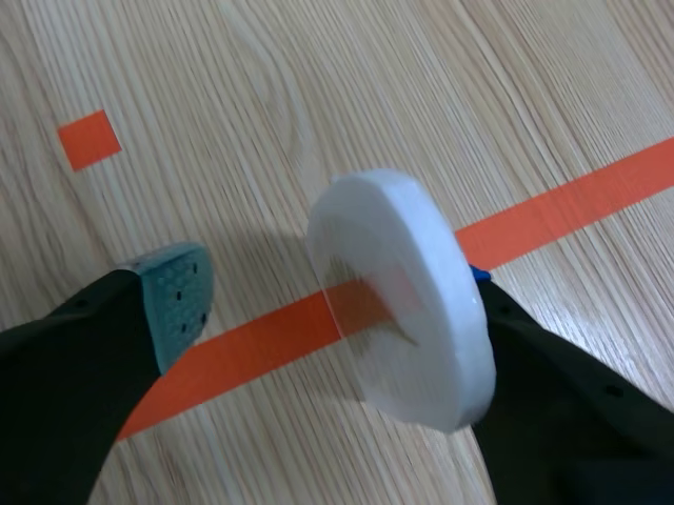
Depth reading at pixel (507, 447)?
a) 9.0 cm b) 5.9 cm
a)
If I'm looking through this camera, how far away is pixel (544, 47)?
a) 28.9 cm b) 63.3 cm c) 19.5 cm d) 42.8 cm
c)
camera to pixel (201, 403) distance pls
a) 7.7 cm b) 14.8 cm
b)
Please determine how far apart pixel (507, 447) and pixel (201, 403) are.
a) 21.3 cm b) 10.6 cm
b)
From the camera, how far is pixel (121, 92)?
a) 34.4 cm b) 16.9 cm
b)
Camera-to-pixel (172, 155) range?
a) 65.9 cm b) 131.3 cm c) 33.1 cm d) 16.6 cm
d)
the depth at pixel (544, 84)?
a) 29.2 cm b) 12.4 cm c) 8.1 cm d) 19.1 cm
d)
